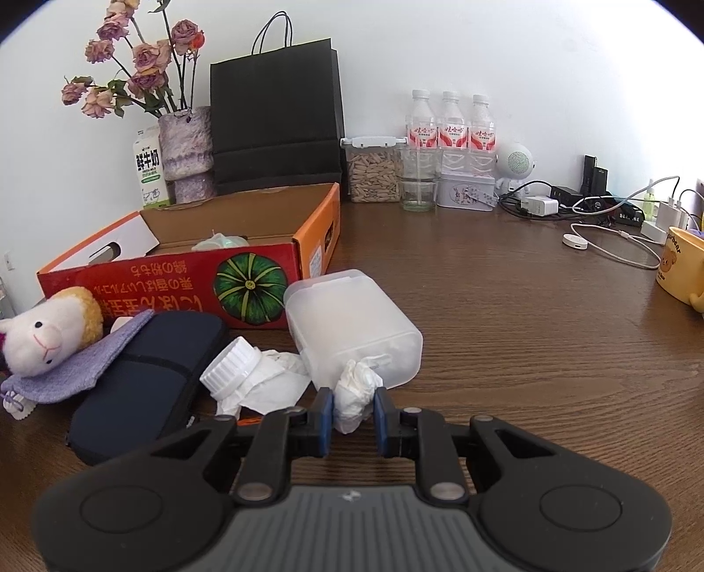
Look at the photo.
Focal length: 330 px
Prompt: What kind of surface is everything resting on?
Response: A dark brown wooden table

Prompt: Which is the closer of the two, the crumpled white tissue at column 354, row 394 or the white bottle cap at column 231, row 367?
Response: the crumpled white tissue

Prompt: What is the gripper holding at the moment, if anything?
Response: It has a crumpled piece of white tissue between its jaws.

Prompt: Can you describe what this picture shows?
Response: A black gripper reaches over a cluttered dark wooden table holding a cardboard box, a navy case, a plush toy, plastic containers, water bottles, a vase of flowers and some cables.

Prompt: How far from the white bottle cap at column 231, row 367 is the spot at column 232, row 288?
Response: 81 mm

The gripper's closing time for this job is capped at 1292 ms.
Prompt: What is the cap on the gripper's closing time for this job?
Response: 1292 ms

